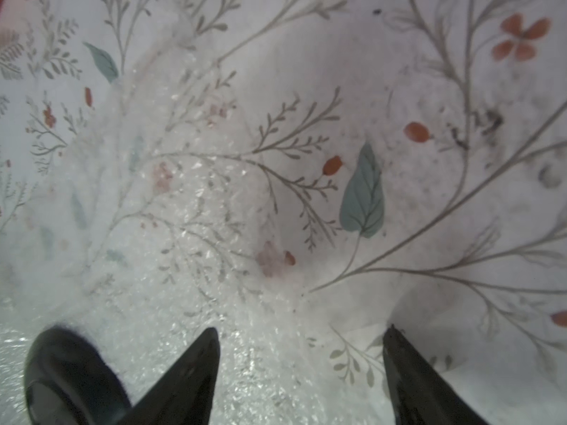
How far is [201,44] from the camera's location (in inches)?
4.21

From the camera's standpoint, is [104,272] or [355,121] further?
[104,272]

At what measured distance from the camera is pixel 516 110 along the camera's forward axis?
0.210 ft

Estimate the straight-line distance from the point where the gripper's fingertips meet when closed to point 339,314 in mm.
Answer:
20

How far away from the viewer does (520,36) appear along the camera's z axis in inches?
2.39

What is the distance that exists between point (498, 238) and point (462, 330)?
34 mm

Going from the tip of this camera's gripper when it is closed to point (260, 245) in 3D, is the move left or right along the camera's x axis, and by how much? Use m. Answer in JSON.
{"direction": "left", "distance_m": 0.019}

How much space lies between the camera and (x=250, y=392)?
5.54 inches

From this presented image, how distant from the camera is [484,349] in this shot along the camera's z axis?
81 mm

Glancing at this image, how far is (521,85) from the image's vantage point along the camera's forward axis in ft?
0.20

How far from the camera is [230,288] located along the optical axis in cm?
13.0

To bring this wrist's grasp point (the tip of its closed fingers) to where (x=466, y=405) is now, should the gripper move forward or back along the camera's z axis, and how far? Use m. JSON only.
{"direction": "back", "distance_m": 0.038}

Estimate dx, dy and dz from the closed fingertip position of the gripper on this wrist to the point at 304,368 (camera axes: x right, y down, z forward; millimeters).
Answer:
(3, 23, 24)

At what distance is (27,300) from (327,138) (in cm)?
33.3

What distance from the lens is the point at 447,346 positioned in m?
0.09

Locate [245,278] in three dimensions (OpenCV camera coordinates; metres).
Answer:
(-0.019, 0.032, 0.124)

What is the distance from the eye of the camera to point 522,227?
0.07 m

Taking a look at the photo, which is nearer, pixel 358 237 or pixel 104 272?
pixel 358 237

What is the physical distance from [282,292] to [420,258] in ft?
0.21

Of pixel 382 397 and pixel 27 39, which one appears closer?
pixel 382 397

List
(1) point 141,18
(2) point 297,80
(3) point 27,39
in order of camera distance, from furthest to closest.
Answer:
(3) point 27,39 → (1) point 141,18 → (2) point 297,80

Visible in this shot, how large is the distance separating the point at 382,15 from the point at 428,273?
0.277ft

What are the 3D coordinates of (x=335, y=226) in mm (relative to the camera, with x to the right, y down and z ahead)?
(22, 5, 97)

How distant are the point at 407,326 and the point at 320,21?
0.369ft

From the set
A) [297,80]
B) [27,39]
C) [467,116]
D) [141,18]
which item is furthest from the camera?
[27,39]

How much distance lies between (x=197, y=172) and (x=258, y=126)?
4.1cm

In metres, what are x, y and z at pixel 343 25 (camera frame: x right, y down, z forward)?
(0.021, -0.061, 0.080)
